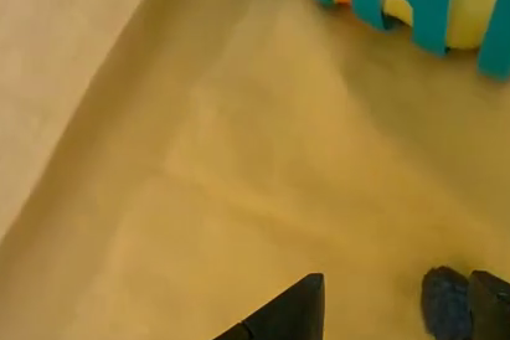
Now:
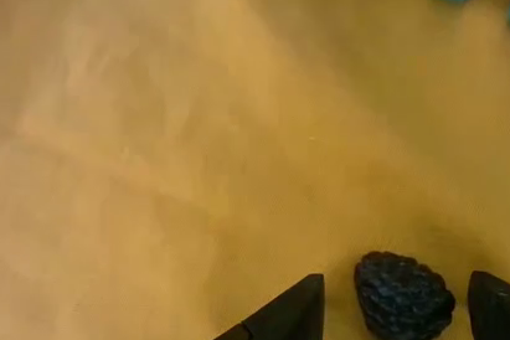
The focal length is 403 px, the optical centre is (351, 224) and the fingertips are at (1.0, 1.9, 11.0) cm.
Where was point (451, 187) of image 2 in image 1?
[492, 223]
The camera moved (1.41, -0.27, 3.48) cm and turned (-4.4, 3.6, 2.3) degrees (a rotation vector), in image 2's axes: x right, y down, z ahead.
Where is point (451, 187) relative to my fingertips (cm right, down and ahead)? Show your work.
Match in image 1: (492, 223)
Lens distortion: small, but there's too little parallax to triangulate reliably
Estimated depth ≈ 11.9 cm
Right of the camera = (x - centre x) · depth / focal length = (451 - 351) · 11.9 / 403 = 3.0 cm
Down from the camera = (y - centre y) · depth / focal length = (187 - 224) · 11.9 / 403 = -1.1 cm
From the fingertips = (right, down, depth) - fingertips = (3.0, -1.1, 11.9) - (1.0, 1.9, 11.0) = (2.0, -3.0, 0.9) cm
Between the fingers? no
